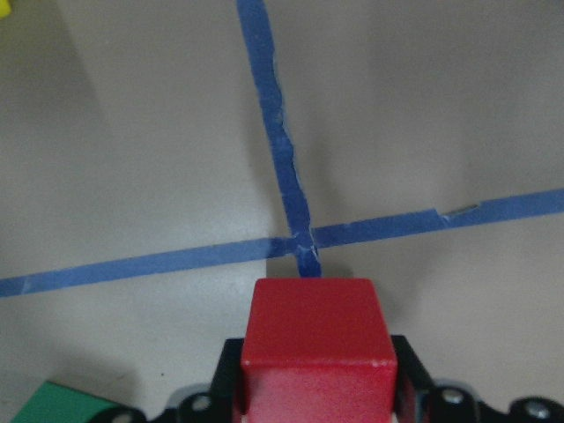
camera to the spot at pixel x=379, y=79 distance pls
15 centimetres, roughly.
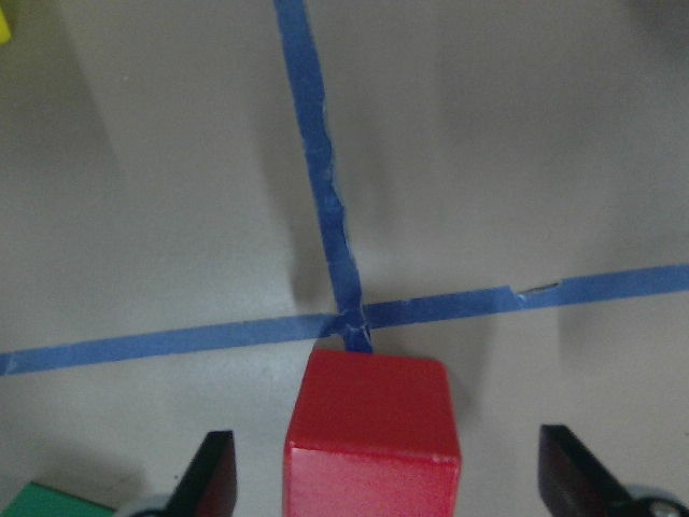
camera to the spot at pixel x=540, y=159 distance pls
15 centimetres, roughly.
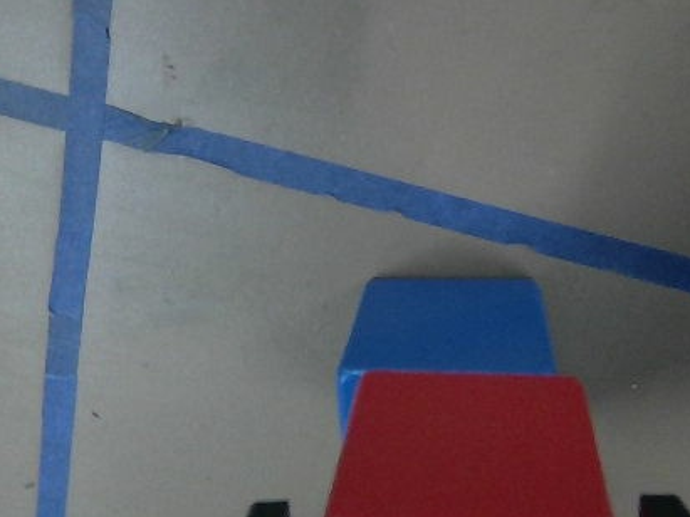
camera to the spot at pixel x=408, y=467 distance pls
14 centimetres, roughly.
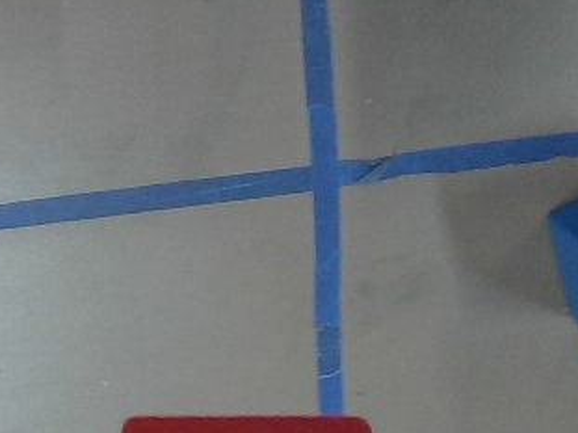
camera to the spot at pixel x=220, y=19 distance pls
30 centimetres, roughly.
